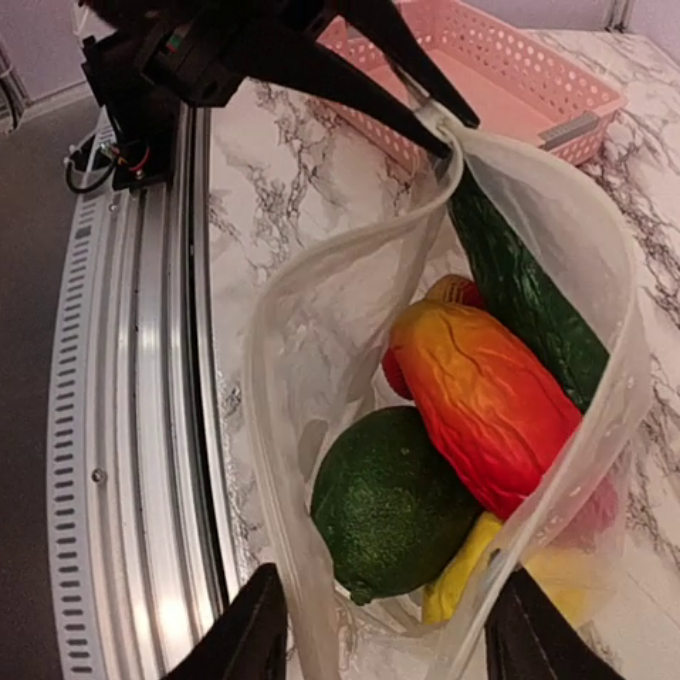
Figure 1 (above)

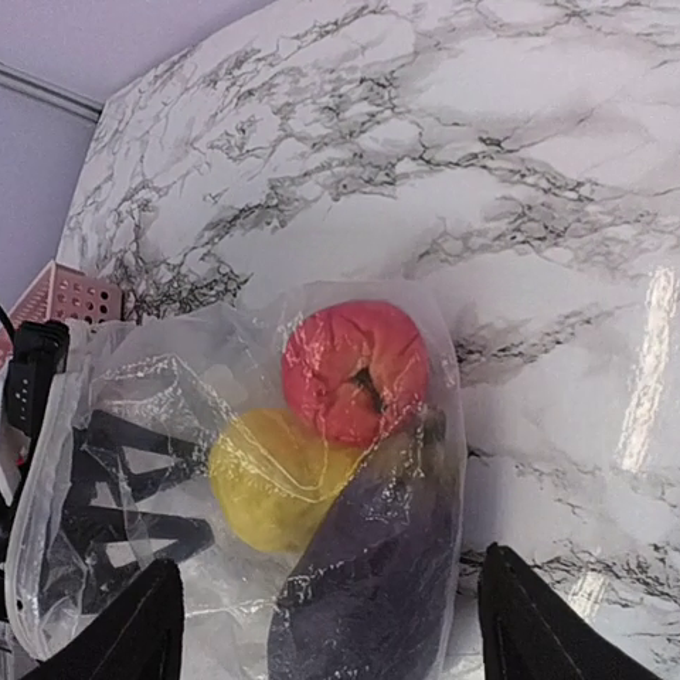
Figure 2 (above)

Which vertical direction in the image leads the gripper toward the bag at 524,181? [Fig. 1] up
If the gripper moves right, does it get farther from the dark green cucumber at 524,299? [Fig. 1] no
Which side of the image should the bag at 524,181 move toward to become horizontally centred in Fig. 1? left
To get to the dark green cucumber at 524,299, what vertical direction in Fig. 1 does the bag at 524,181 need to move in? down
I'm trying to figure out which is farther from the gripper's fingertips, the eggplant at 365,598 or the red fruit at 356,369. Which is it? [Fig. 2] the red fruit
